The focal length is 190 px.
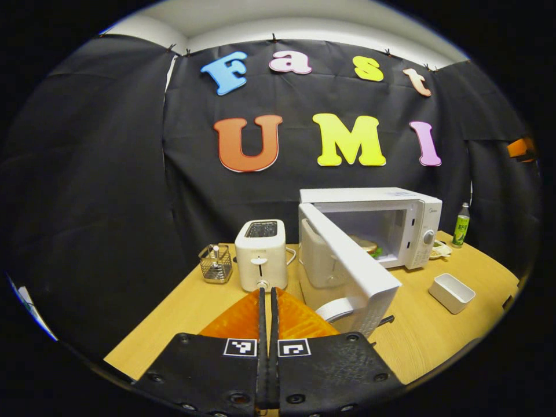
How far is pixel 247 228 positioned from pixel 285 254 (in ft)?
0.490

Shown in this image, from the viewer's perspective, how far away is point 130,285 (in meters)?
0.503

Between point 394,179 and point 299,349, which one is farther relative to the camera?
point 394,179

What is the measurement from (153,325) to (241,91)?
101.5 centimetres

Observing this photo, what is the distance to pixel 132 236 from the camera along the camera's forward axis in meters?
0.549

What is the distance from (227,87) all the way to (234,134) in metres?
0.302

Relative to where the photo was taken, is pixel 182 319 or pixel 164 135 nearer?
pixel 182 319

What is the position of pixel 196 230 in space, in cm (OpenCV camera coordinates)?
(-36.7, 11.1, 77.4)

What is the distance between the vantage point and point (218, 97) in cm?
68.7

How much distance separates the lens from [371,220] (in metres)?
0.556

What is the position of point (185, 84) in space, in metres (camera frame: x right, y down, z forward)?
(-0.462, -0.714, 0.643)

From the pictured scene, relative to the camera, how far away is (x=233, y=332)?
77 mm

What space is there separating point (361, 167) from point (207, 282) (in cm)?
78.9

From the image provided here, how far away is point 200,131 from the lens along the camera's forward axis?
0.702 m

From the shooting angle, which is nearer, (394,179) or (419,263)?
(419,263)

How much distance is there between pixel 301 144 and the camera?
74.3 centimetres

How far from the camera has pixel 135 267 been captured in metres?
0.544

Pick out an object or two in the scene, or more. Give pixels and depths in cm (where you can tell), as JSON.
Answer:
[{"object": "green bottle", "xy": [461, 225]}, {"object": "small white tray", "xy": [452, 292]}, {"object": "white toaster", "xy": [260, 255], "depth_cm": 36.7}, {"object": "wooden table", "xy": [182, 315], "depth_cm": 30.4}, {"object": "sandwich", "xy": [368, 246]}, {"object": "white microwave", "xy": [376, 223], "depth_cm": 55.4}]
